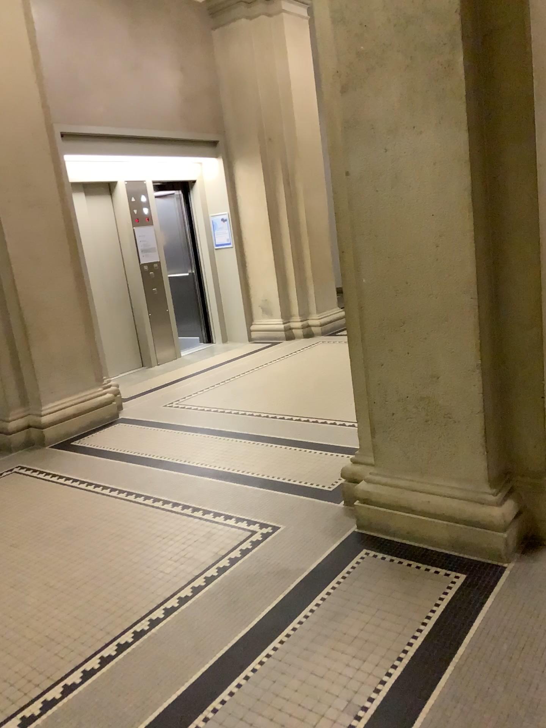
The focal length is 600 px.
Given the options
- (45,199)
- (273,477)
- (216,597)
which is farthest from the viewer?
(45,199)

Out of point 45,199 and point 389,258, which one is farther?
point 45,199

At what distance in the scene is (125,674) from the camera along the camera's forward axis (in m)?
2.07

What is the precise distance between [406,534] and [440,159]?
5.24ft

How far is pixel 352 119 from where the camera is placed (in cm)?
250

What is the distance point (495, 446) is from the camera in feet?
8.59

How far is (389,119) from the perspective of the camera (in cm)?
239

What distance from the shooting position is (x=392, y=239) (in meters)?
2.51

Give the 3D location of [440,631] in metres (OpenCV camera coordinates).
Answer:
(0.58, 0.95, 2.08)

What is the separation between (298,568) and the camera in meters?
2.59

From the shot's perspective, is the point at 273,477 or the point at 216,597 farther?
the point at 273,477

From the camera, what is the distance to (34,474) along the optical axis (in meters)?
4.19

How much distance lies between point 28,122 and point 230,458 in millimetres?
3021

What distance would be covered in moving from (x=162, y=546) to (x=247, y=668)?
1028mm

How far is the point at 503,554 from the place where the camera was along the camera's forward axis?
2.43m

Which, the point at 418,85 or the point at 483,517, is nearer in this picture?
the point at 418,85

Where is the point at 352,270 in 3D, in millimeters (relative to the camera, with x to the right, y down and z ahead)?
(358, -380, 2668)

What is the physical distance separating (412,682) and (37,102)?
185 inches

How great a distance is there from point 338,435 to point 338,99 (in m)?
2.33

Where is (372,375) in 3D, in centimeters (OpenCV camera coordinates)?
(46, 9, 276)

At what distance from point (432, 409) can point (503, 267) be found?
65cm

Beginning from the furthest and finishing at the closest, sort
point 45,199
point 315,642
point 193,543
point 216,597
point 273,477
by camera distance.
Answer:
point 45,199 → point 273,477 → point 193,543 → point 216,597 → point 315,642

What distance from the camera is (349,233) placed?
2650 millimetres
